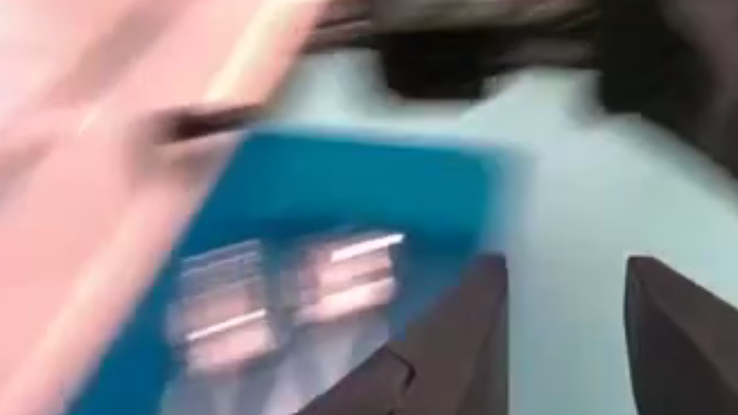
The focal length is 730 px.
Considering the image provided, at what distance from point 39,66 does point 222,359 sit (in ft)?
6.92

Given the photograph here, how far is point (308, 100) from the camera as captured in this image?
23.91 inches

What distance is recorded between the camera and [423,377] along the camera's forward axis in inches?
2.72

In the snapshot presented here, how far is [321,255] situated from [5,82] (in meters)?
2.06

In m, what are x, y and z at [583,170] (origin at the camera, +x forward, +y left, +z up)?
(0.529, -0.160, 0.027)

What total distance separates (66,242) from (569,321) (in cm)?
150.7

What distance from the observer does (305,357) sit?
1.391 feet

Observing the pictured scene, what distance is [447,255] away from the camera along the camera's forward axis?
476mm

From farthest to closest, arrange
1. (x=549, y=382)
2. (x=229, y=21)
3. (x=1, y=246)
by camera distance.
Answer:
(x=229, y=21) > (x=1, y=246) > (x=549, y=382)

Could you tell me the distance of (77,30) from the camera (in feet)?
7.96

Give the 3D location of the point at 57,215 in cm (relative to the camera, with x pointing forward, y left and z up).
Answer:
(179.7, 68.5, -1.3)

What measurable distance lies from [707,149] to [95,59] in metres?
2.36

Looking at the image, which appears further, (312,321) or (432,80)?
(312,321)

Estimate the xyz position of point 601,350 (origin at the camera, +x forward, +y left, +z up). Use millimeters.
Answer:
(414, -135, -83)

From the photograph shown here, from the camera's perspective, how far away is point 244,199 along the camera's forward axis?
1.662 ft

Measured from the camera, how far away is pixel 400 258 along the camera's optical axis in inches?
18.81

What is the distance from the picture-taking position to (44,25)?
2455mm

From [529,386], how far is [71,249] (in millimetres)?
1492

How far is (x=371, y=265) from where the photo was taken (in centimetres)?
47.3

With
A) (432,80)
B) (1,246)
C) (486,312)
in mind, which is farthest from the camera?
(1,246)

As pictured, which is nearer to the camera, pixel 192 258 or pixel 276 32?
pixel 192 258

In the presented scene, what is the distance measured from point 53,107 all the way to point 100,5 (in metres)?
0.58

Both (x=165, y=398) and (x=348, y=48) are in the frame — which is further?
(x=348, y=48)
